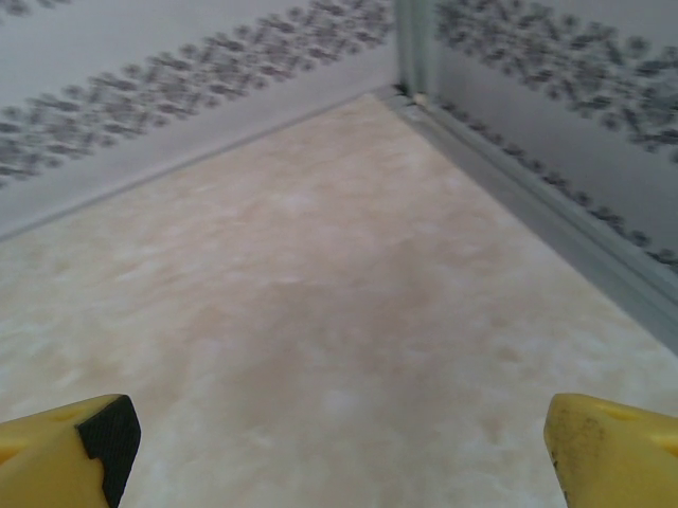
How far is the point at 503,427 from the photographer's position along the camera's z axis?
0.228 m

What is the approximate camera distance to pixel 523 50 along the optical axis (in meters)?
0.366

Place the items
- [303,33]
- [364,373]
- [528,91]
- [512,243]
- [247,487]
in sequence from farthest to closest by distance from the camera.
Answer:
[303,33] > [528,91] > [512,243] > [364,373] > [247,487]

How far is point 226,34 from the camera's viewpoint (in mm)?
430

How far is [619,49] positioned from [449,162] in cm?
14.8

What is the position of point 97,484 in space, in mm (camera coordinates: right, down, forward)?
(-47, 44, 81)

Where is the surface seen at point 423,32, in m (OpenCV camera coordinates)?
(0.097, -0.263, 0.480)

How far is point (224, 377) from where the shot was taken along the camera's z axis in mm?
280

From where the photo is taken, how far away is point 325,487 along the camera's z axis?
0.736 ft

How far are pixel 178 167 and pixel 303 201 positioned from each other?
0.611 feet

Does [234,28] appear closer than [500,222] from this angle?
No

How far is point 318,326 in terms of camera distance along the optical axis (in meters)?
0.294

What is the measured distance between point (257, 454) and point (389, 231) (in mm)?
192

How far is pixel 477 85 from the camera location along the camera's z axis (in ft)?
1.469

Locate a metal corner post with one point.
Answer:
(415, 48)

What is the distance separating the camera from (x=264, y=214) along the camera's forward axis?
15.19 inches

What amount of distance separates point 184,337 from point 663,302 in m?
0.336

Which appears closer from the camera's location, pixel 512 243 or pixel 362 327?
pixel 362 327
